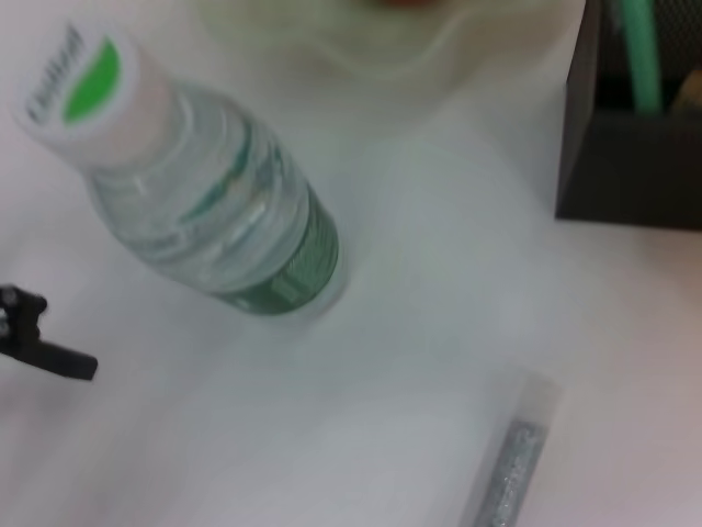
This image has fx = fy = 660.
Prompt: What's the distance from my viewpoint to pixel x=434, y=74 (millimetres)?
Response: 324 millimetres

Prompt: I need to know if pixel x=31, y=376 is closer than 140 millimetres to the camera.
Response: no

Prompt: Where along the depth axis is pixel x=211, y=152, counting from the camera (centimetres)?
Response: 17.5 centimetres

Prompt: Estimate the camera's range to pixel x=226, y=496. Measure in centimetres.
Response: 28.5 centimetres

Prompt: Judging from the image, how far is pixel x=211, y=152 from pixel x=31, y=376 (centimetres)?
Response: 19.8 centimetres

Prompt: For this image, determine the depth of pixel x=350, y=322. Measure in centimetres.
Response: 29.7 centimetres

